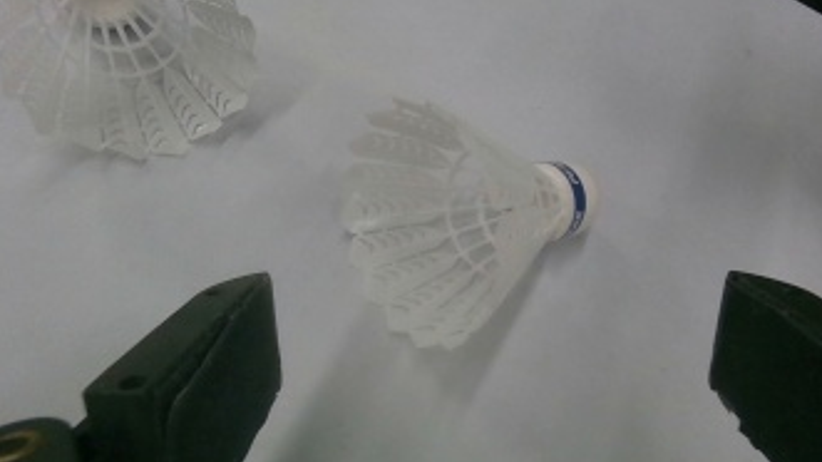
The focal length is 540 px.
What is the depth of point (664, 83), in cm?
25.2
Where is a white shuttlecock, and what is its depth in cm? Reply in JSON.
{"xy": [122, 43], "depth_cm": 17.4}
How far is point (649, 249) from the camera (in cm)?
19.9
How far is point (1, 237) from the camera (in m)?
0.143
